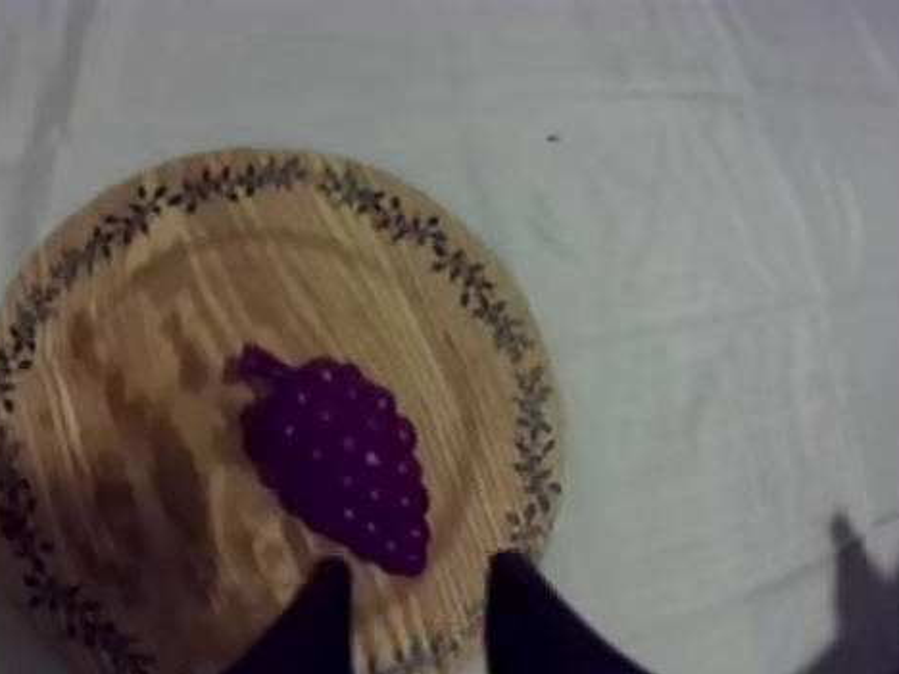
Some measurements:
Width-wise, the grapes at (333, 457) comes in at 8.3 centimeters.
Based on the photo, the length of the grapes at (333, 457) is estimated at 13.5 centimeters.
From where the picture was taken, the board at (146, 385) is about 39.2 centimeters away.
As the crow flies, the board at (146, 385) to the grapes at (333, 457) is 11.3 centimeters.
